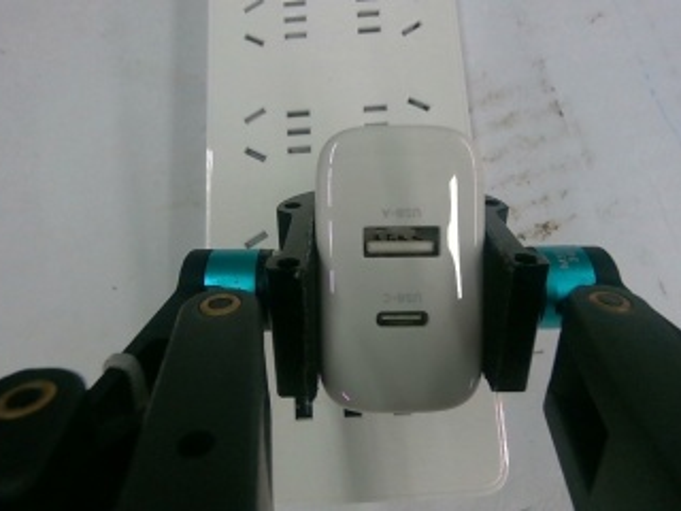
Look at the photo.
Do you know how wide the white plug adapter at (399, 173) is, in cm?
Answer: 3.1
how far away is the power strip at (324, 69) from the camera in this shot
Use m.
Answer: 0.155
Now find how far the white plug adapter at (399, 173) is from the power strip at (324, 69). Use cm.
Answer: 8.0
